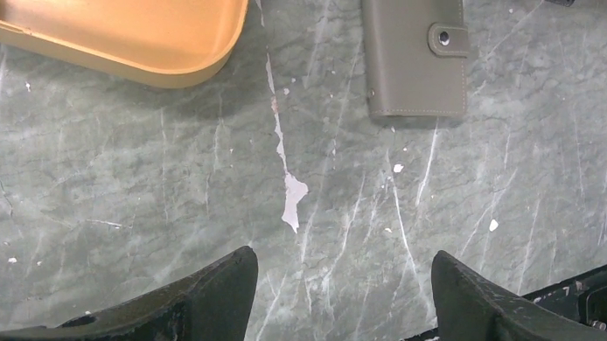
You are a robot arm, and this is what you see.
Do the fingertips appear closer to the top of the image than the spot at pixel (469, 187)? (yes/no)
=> no
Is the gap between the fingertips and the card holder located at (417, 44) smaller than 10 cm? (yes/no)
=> no
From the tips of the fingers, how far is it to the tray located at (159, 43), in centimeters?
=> 16.4 cm
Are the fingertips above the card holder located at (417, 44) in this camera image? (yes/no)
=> no
